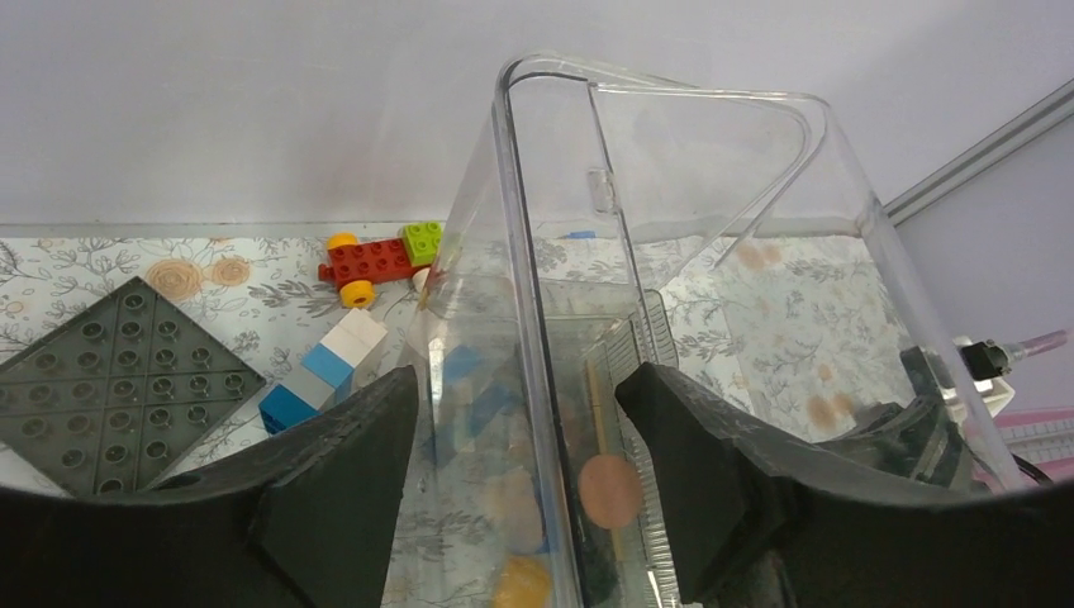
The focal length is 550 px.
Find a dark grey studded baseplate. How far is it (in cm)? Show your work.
Pixel: (128, 383)
Opposite edges: (60, 327), (177, 460)
Size in pixels = sqrt((177 - 60)^2 + (460 - 327)^2) = 177 px
Physical size: about 12.7 cm
Distance from the camera = focal length * physical size / size in pixels = 550 * 12.7 / 177 = 39.5 cm
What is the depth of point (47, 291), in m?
0.394
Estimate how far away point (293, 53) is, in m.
0.338
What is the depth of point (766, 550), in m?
0.072
